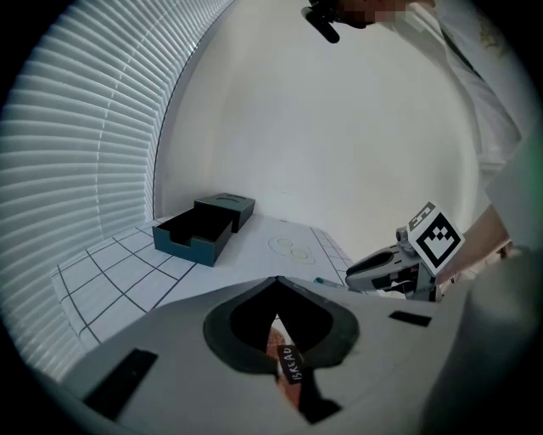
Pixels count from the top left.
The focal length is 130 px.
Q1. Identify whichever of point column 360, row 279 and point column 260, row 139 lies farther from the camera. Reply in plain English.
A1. Point column 260, row 139, it's more distant.

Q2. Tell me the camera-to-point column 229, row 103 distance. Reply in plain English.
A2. 0.46 m or so.

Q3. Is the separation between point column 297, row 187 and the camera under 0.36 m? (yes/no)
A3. no

